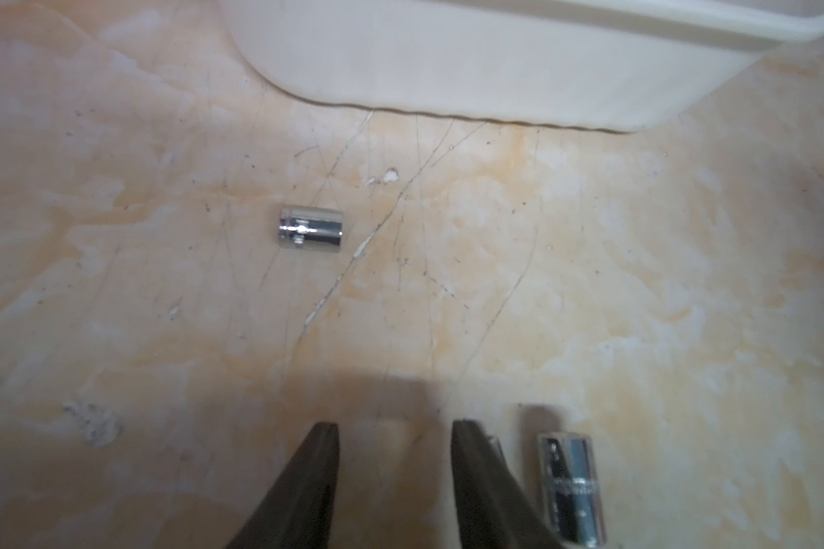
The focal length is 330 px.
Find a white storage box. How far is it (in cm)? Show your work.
Location: (478, 56)
Endpoints: (238, 49), (774, 49)
Apparent size = 774 - 238 = 536 px
Physical size ≈ 18.8 cm
Depth = focal length * physical size / apparent size = 330 * 18.8 / 536 = 11.6 cm
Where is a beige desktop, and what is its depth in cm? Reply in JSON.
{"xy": [630, 267], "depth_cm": 14.5}
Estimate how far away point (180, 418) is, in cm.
9.4
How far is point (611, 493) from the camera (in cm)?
11.1
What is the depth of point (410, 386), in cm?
11.0
